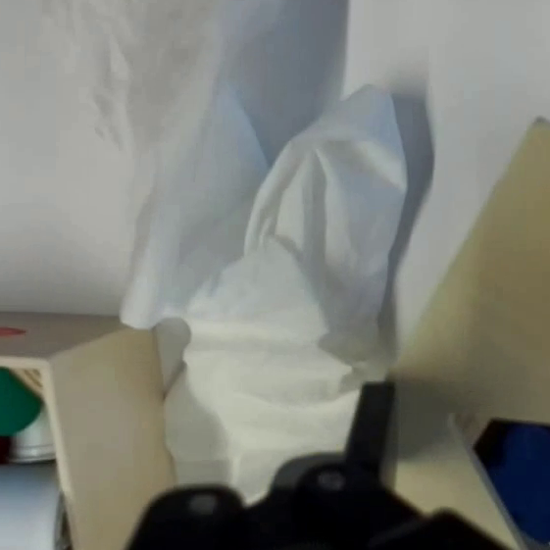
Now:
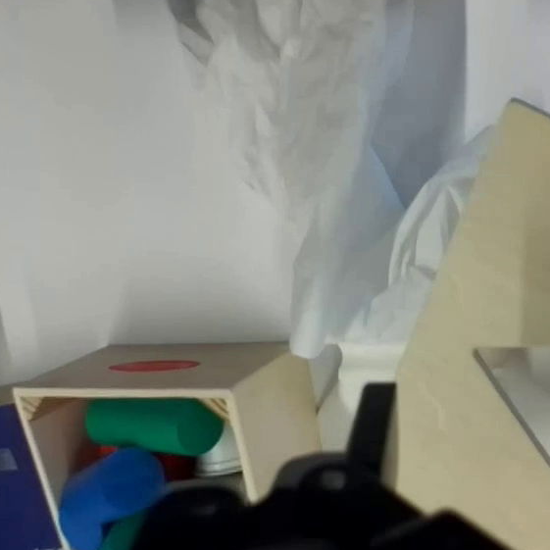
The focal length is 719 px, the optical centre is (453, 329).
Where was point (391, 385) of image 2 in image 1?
on the gripper
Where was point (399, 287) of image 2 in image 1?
[254, 258]
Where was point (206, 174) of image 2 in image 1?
[53, 117]
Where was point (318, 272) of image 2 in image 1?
[154, 229]
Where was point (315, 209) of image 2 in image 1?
[156, 156]
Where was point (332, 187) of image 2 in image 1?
[176, 132]
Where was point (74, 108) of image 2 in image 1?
out of view
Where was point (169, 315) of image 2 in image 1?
[2, 277]
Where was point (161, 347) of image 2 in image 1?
out of view
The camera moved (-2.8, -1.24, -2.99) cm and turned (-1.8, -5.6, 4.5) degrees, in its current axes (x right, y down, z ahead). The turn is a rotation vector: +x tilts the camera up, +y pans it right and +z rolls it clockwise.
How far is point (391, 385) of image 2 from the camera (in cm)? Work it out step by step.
Same point in image 1: it moves with the camera, so can't triangulate
Estimated depth ≈ 15.5 cm
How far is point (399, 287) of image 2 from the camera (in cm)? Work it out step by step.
Same point in image 1: (254, 258)
Lens distortion: small
With the camera's turn undone = (254, 258) rotated by (1.8, 5.6, -4.5) degrees = (322, 250)
Disparity in x = 322 - 399 = -77 px
Pixels from centre = 322 - 453 = -131 px
Depth = (focal length · move right - pixels from centre · move ahead) / disparity = (719 · (-2.8) - (-131) · (-2.99)) / (-77) = (-2013.2 - 391.69) / (-77) = -2404.89 / (-77) = 31.2 cm
